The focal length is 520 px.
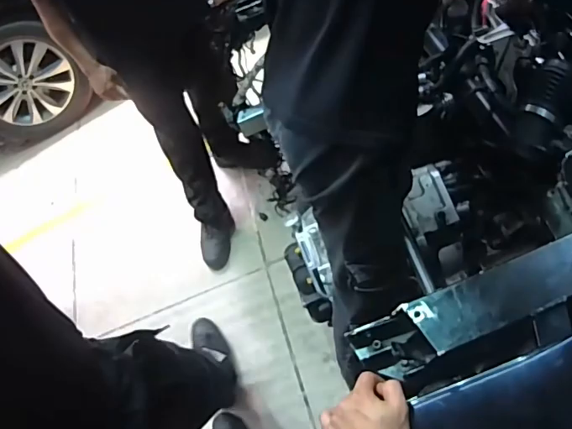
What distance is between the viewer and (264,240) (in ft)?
5.900

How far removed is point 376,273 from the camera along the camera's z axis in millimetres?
884

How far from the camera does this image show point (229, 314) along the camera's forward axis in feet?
5.658

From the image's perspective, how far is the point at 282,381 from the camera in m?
1.484

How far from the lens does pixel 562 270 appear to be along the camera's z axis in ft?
1.935

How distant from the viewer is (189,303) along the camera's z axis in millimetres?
1769

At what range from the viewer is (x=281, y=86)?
774 mm
